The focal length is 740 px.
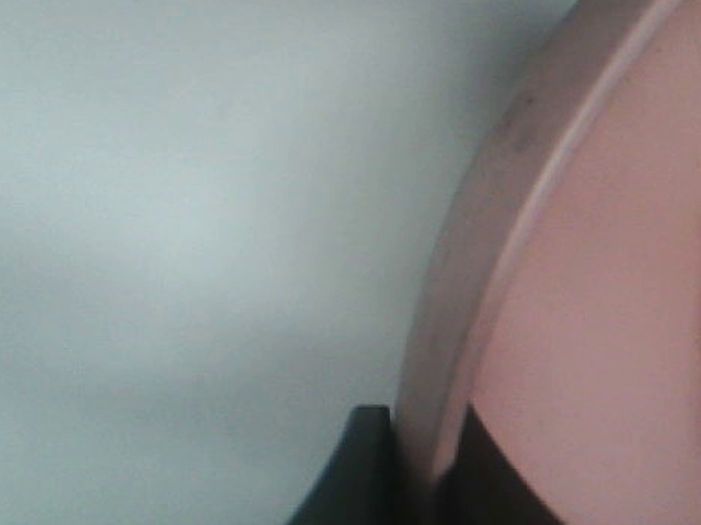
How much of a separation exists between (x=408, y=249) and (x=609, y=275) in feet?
0.325

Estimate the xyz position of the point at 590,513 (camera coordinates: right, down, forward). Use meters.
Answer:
(0.045, 0.048, 0.139)

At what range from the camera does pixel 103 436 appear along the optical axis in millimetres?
193

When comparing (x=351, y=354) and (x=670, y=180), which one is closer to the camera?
(x=670, y=180)

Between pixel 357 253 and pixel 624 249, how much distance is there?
0.099 meters

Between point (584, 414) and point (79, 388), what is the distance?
0.122 m

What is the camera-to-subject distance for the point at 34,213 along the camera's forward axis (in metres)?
0.177

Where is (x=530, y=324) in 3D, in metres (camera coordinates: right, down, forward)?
(0.030, 0.011, 0.124)

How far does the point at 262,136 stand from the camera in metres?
0.197

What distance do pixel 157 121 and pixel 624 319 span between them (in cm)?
11.8

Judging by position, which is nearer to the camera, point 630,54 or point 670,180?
point 630,54

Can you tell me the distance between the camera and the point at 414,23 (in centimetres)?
20.9

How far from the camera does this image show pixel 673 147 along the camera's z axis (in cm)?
12.8

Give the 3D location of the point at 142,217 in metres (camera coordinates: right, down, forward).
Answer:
(-0.051, -0.011, 0.188)

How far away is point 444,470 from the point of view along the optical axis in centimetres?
9.2

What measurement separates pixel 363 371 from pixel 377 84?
0.279ft

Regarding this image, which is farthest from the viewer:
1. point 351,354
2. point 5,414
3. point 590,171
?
point 351,354

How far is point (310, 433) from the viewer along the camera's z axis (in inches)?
8.67

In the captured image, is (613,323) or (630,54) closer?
(630,54)

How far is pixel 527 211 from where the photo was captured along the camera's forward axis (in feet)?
0.275

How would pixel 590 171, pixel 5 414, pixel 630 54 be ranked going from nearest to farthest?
1. pixel 630 54
2. pixel 590 171
3. pixel 5 414

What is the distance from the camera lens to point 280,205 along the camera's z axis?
20.3 centimetres
